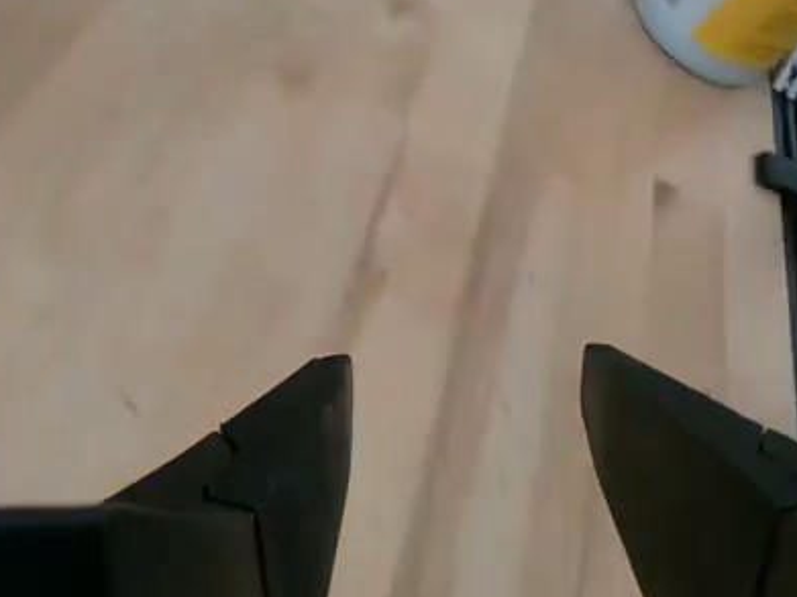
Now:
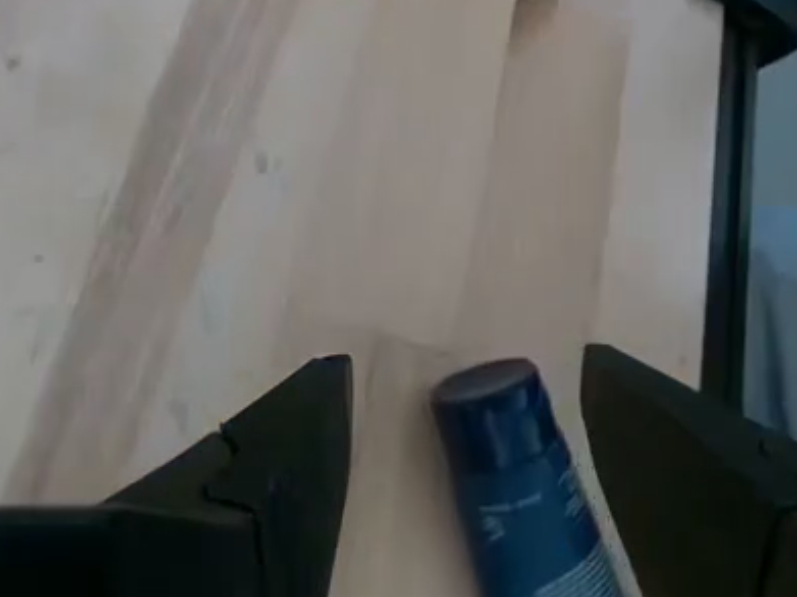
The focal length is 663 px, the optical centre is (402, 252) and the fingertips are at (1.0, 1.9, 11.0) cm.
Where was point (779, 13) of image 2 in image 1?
out of view
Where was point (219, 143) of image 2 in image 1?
[509, 266]
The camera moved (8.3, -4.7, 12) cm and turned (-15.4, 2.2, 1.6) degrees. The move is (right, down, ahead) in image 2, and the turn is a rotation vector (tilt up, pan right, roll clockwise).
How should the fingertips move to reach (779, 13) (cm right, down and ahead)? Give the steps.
Match in image 1: out of view, so can't triangulate
Depth ≈ 26.5 cm
Right of the camera ≈ 15.3 cm
Down from the camera ≈ -9.7 cm
Offset = (right, down, depth) − fingertips = (15.3, -9.7, 26.5) − (1.0, 1.9, 11.0) = (14.3, -11.6, 15.5) cm
Would closing now pinch that exact spot? no
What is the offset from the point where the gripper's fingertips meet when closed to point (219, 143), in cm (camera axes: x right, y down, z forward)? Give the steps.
Match in image 1: (509, 266)
Lens distortion: small
Without the rotation = (509, 266) rotated by (15.4, -2.2, -1.6) degrees = (484, 82)
Parallax in x = 484 − 219 = 265 px
Pixels from centre = 484 − 402 = 82 px
Depth = (focal length × move right − pixels from centre × move ahead) / parallax = (663 × 8.3 − 82 × 12) / 265 = (5502.9 − 984) / 265 = 4518.9 / 265 = 17.1 cm
Right of the camera = (x − centre x) × depth / focal length = (219 − 402) × 17.1 / 663 = -4.7 cm
Down from the camera = (y − centre y) × depth / focal length = (143 − 252) × 17.1 / 663 = -2.8 cm
Offset = (right, down, depth) − fingertips = (-4.7, -2.8, 17.1) − (1.0, 1.9, 11.0) = (-5.7, -4.7, 6.1) cm
Would closing now pinch that exact spot? no
